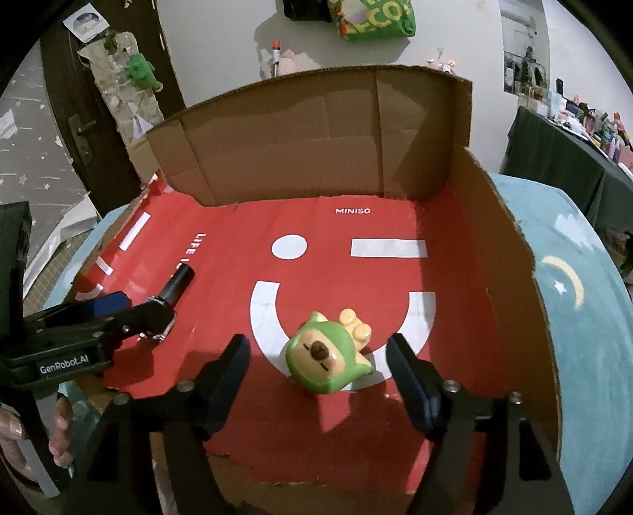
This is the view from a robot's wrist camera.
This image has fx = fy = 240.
[INFO] the spot at pixel (131, 177) distance from lens: 85.4 centimetres
[INFO] sensor-to-spot at pixel (309, 405) distance: 12.9 centimetres
[INFO] the spot at pixel (248, 440) / the spot at pixel (131, 177) distance: 127.1 centimetres
